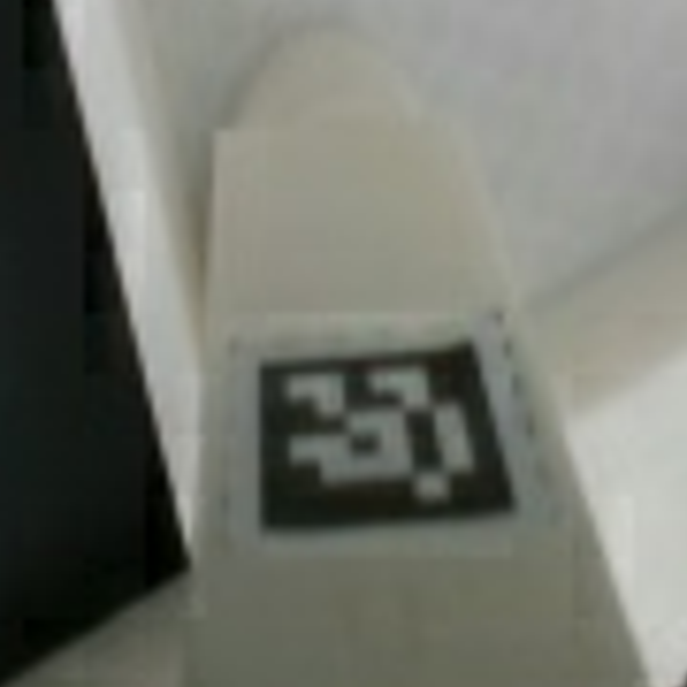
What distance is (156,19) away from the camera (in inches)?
6.79

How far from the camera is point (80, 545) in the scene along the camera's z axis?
0.628 feet

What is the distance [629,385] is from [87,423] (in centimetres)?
8.2

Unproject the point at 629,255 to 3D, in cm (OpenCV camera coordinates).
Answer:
(4.4, -0.8, 18.6)

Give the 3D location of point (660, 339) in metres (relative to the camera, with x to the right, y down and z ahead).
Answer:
(0.044, 0.000, 0.169)

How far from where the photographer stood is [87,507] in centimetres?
19.0

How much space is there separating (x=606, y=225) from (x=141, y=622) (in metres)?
0.081

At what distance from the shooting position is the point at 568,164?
18.3 cm

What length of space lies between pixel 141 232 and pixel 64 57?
3.2cm

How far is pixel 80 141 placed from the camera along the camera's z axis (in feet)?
0.586

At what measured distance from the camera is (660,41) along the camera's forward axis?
18.1 centimetres

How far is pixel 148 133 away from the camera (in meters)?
0.156

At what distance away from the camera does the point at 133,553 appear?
19.3 centimetres

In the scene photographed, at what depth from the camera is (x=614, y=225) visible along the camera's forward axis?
18.5cm

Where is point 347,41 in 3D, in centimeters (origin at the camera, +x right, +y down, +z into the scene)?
(0.1, -2.5, 17.4)
